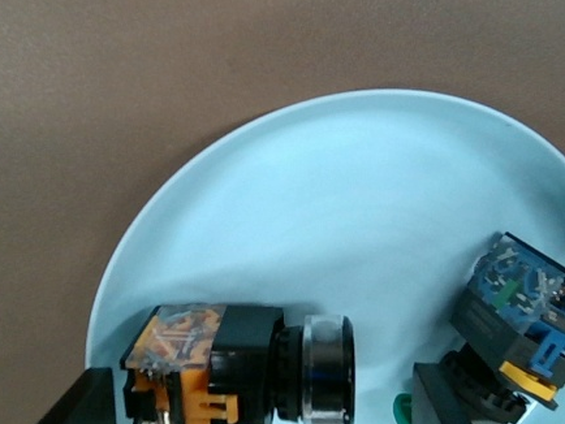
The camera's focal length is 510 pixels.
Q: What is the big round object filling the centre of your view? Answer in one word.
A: Plate
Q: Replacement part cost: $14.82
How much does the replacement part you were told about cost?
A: It costs $14.82.
Q: I'd like the distance from the camera to the spot at x=46, y=203. Round it.
A: Roughly 17 cm.
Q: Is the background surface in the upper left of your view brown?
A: Yes, the surface there is brown.
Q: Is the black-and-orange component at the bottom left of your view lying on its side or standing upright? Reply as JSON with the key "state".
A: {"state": "lying on its side"}
